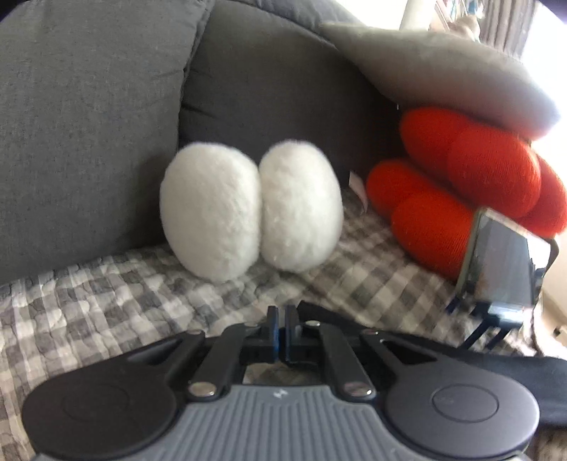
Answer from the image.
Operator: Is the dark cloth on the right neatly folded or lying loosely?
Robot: Lying loosely
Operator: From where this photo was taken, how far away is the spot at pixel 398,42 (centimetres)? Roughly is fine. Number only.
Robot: 24
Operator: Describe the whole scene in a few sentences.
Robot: The view looks across a seat covered in grey checked fabric, with large dark grey cushions behind it. A fluffy white rounded item and a puffy red one rest against the cushions, with a lighter grey pillow above the red one. A dark cloth and a device on a blue stand are on the right, and a black gripper shows at the bottom.
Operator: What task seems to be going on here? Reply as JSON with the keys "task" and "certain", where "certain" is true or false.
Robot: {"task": "handling a dark cloth on a cushioned seat with a gripper", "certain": false}
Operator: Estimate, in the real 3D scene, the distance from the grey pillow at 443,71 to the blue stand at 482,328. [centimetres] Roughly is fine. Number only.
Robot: 31
